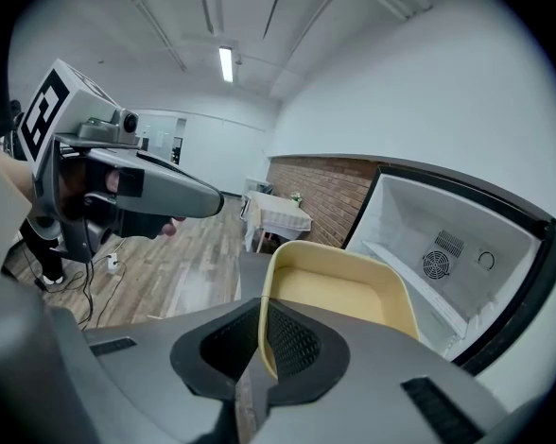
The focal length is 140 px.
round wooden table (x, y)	round wooden table not found
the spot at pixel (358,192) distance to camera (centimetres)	103.9
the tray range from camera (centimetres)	14.8
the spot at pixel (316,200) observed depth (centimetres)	156.2
